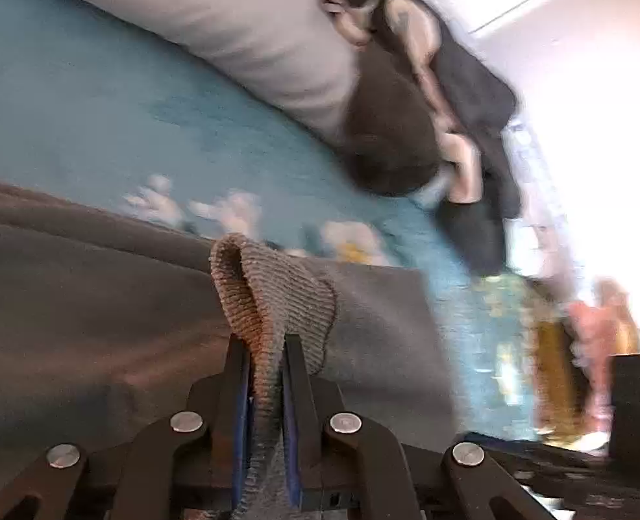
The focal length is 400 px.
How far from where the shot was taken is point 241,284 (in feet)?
0.38

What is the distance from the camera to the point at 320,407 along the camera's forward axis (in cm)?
8.8

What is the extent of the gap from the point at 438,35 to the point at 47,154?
0.34 m

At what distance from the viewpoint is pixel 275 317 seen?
112 millimetres

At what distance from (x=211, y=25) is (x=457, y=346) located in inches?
14.40

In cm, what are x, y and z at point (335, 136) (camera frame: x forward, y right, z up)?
(30.6, 1.4, 9.7)

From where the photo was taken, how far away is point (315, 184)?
0.29 metres

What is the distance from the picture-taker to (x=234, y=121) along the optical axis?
25.0 cm

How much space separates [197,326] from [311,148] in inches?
6.99

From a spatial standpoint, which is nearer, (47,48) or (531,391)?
(47,48)

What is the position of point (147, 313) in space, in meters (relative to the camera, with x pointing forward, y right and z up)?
(0.164, -0.075, -0.025)

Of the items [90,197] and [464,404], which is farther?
[464,404]

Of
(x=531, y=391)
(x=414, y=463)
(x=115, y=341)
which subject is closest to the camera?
(x=414, y=463)

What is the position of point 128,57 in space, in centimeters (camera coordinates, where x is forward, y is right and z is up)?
(19.8, -11.1, 12.2)

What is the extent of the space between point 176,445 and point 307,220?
0.22 m

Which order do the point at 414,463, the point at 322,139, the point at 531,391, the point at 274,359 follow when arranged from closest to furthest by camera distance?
the point at 414,463
the point at 274,359
the point at 322,139
the point at 531,391

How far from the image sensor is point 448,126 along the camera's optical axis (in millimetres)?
372

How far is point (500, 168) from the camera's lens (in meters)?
0.43

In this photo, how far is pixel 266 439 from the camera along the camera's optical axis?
0.10 metres

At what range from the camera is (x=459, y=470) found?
2.64 inches

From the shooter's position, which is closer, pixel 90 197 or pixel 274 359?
pixel 274 359

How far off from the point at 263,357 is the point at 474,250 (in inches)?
14.71
